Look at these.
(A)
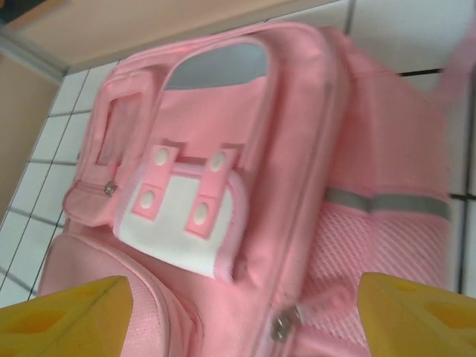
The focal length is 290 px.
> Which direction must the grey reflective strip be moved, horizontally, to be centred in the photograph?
left
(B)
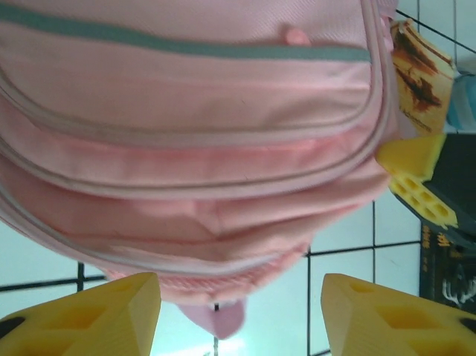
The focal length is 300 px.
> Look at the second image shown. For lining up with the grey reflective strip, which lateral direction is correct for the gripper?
left
